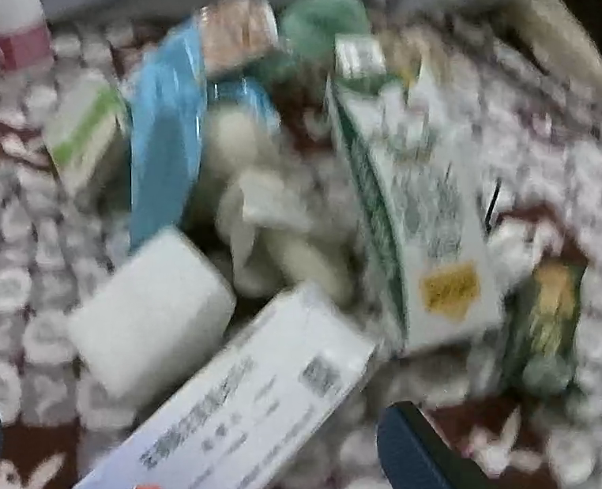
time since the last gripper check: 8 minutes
please estimate depth for the blue wrapper at [163, 142]
In mm, please. Roughly is fine. Return JSON.
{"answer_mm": 165}
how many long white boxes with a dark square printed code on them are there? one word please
one
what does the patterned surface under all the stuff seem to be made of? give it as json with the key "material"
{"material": "fabric"}
Along the viewing direction, how far away is the spot at pixel [449, 480] (mm)? Roughly is fine. Return JSON.
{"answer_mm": 84}
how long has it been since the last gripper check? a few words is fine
8 minutes
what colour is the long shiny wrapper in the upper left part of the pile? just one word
blue
How far off is the spot at [13, 8] from whoever took this picture (mm)? Roughly is fine. Return JSON.
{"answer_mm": 287}
